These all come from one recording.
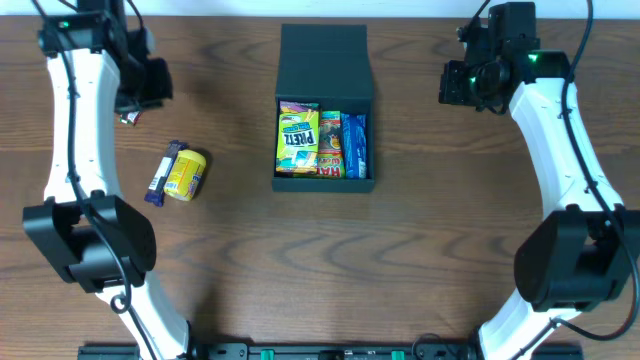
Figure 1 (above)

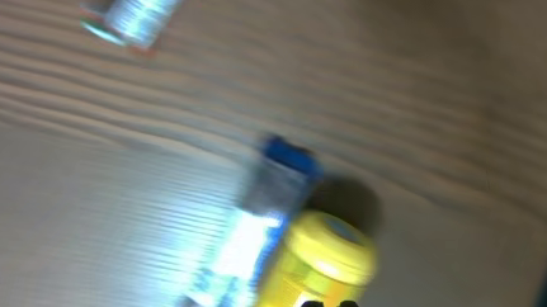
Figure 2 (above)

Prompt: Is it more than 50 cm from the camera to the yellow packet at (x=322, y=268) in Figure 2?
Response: no

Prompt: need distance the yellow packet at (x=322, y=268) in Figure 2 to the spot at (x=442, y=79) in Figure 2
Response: 14.5 cm

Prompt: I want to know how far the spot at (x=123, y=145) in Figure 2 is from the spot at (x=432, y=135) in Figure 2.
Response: 20.4 cm

